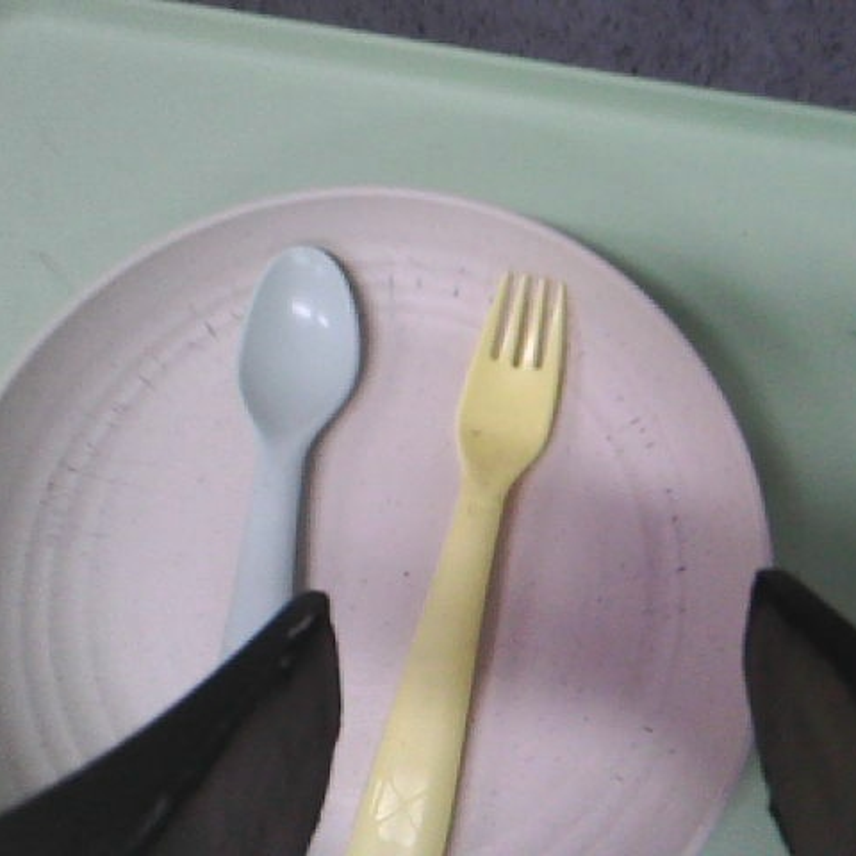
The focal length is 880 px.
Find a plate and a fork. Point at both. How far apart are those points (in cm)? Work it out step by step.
Plate: at (113, 453), depth ≈ 24.3 cm
Fork: at (509, 402), depth ≈ 23.9 cm
Gap in the image plane ≈ 11.0 cm
Depth gap = 24.3 − 23.9 = 0.4 cm
Total distance = √(gap in the image plane² + depth gap²) = √(11.0² + 0.4²) = 11.0 cm
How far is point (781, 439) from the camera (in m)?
0.239
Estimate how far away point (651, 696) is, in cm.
22.0
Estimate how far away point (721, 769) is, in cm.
20.0
